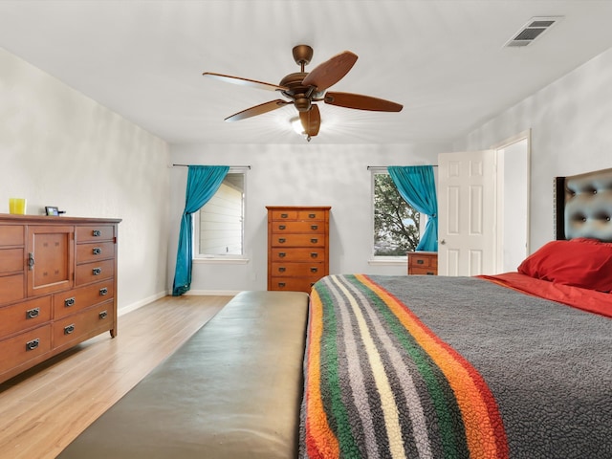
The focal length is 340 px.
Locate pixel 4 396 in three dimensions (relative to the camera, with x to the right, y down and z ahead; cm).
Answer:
(-184, 102, 210)

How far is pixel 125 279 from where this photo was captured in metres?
4.16

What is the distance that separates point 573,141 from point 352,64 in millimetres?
2098

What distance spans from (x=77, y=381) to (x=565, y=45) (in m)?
4.06

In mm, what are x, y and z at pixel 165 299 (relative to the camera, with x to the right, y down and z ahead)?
(-1978, 992, 4867)

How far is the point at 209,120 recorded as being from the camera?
405cm

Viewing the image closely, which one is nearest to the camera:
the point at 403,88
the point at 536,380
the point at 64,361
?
the point at 536,380

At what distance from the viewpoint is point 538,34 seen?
89.5 inches

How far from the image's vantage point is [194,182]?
5168 mm

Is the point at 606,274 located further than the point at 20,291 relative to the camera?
No

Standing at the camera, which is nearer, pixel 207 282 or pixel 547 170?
pixel 547 170

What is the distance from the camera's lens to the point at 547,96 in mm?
3068

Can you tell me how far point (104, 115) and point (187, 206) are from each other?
1736mm

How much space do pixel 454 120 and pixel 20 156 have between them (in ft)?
14.0

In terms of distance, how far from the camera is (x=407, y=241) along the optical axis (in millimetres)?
5309

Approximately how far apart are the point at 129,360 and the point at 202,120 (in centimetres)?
269

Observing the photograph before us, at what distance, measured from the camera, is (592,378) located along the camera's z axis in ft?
2.49

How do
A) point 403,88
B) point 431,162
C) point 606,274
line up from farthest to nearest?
point 431,162 → point 403,88 → point 606,274

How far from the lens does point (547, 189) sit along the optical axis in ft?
10.0

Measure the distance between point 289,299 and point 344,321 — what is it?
80 cm

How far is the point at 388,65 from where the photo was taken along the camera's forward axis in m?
2.71

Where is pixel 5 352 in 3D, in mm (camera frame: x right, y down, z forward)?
(-1836, 750, 2105)

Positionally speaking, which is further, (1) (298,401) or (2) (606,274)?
(2) (606,274)
